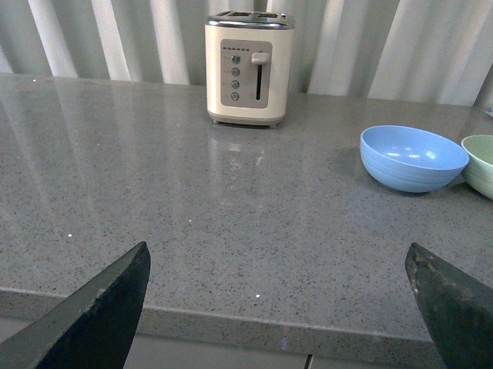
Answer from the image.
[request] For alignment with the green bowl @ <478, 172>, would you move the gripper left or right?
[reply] right
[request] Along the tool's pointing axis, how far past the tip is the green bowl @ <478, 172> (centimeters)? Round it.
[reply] 26 cm
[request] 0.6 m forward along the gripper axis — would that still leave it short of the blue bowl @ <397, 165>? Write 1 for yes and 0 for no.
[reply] 0
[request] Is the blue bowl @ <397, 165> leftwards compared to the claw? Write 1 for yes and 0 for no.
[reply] 0
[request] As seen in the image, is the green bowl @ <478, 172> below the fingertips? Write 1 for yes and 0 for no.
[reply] 0
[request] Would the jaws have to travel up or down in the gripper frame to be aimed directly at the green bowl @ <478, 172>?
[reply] down
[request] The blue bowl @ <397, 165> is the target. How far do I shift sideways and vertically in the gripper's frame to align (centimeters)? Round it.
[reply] 17 cm to the right, then 9 cm down
